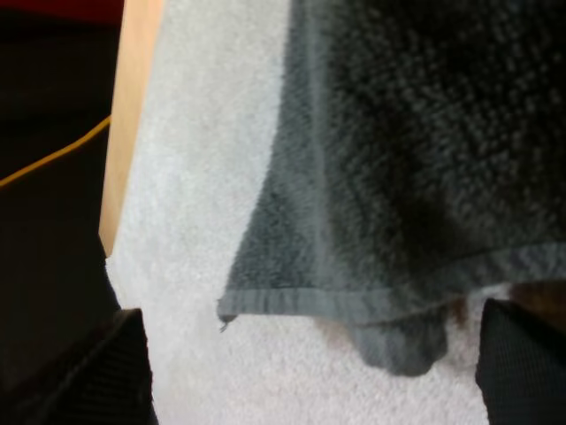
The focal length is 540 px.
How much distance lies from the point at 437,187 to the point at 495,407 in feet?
0.140

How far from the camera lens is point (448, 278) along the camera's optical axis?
0.367 feet

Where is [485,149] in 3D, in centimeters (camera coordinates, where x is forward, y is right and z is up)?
(9.8, 3.5, 1.3)

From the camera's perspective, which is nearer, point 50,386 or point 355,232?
point 50,386

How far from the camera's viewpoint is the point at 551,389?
3.28 inches

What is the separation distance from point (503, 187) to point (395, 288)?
29 mm

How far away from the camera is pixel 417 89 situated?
0.323 ft

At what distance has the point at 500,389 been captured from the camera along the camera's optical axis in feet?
0.325

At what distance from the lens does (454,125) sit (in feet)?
0.320

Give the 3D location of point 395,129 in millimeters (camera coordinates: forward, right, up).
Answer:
(103, 20, 17)

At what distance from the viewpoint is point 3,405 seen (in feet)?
0.231

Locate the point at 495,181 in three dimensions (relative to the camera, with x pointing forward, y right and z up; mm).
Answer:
(102, 39, 7)

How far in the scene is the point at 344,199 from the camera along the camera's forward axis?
0.110 metres

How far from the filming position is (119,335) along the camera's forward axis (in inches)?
3.68

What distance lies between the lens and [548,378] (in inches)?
3.28

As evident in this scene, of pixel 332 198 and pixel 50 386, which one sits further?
pixel 332 198

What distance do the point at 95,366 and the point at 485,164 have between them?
0.247 feet

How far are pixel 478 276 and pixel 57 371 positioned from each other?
0.079 metres

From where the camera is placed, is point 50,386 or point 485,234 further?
point 485,234
